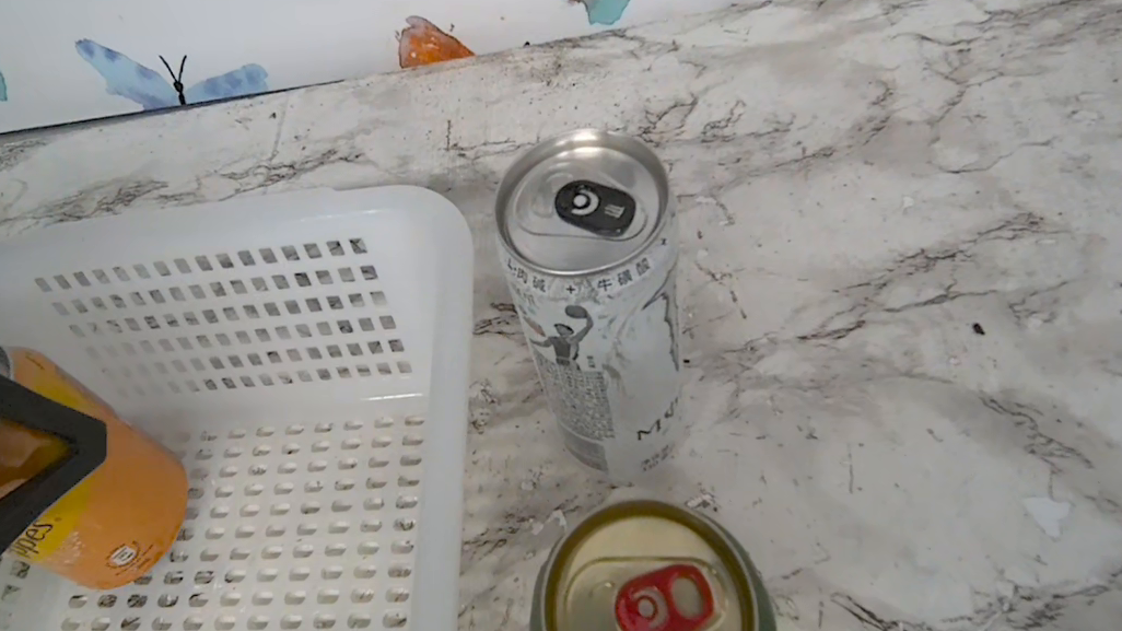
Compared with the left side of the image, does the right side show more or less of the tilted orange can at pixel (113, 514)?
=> less
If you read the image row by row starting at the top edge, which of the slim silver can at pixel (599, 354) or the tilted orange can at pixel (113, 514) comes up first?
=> the slim silver can
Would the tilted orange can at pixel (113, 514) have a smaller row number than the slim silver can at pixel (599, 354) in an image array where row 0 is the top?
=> no
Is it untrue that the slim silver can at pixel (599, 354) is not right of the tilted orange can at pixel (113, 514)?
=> yes
